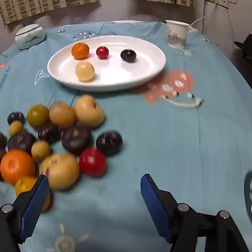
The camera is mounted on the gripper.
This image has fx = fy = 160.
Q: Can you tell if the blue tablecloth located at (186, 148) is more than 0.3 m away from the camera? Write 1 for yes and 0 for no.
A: 0
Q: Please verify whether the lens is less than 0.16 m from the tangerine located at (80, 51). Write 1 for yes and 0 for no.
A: 0
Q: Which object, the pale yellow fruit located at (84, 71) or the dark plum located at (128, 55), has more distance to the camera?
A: dark plum
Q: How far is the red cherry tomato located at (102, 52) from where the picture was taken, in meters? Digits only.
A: 0.332
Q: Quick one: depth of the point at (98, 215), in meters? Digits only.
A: 0.141
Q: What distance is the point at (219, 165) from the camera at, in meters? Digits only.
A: 0.176
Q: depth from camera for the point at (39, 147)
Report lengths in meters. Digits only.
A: 0.169
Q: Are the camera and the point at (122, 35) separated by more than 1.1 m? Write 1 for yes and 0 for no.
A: 0
